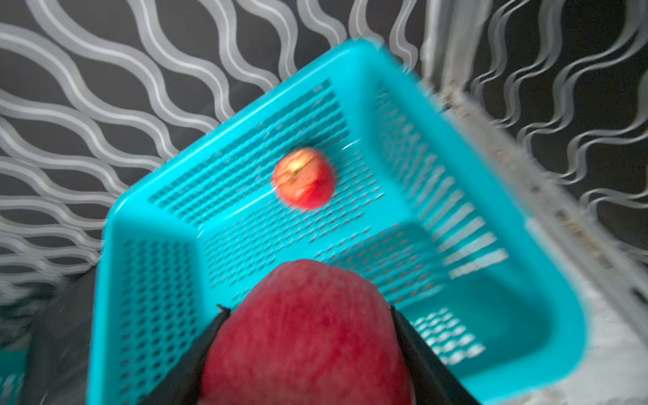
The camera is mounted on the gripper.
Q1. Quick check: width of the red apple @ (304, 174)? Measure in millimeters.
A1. 64 mm

